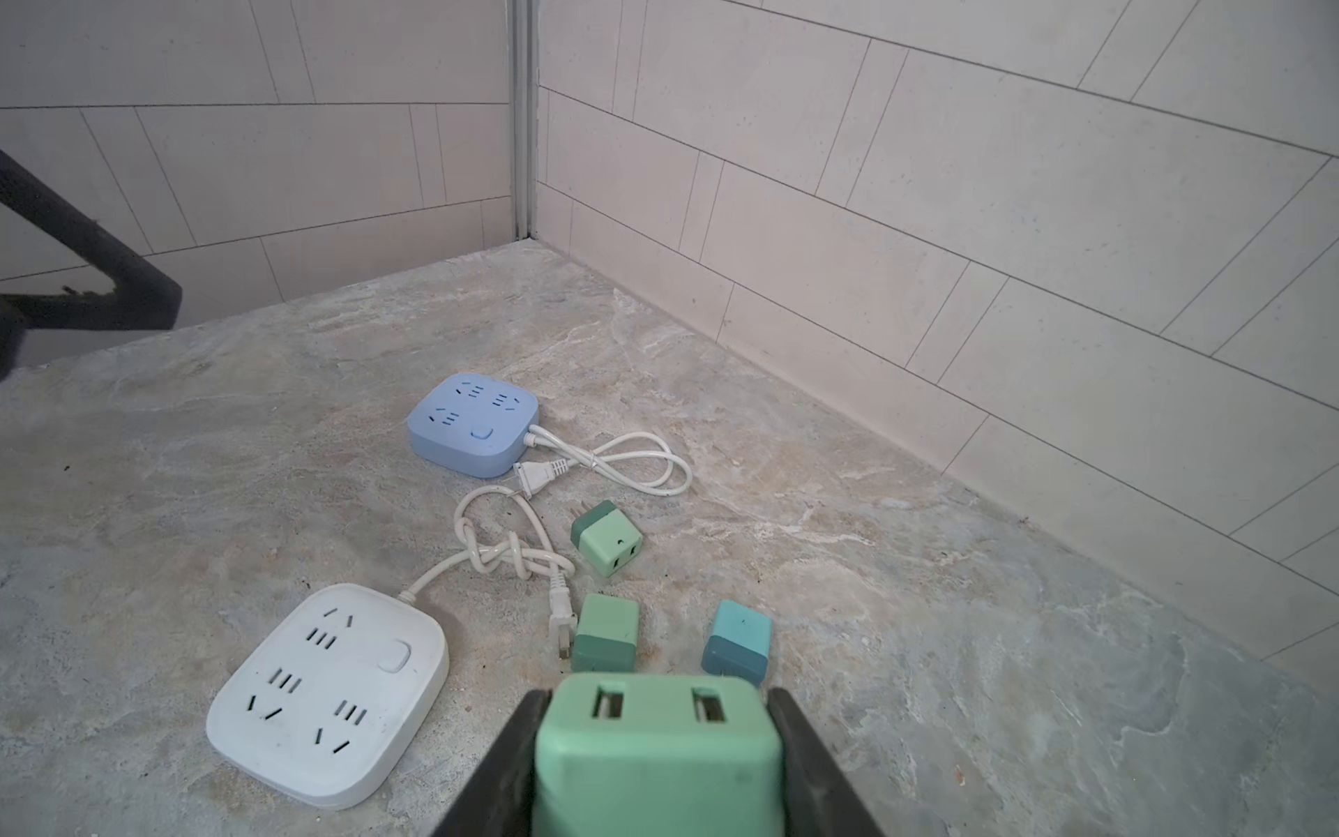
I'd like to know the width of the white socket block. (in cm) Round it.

10 cm

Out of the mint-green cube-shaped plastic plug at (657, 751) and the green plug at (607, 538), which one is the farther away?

the green plug

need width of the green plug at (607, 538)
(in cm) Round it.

4 cm

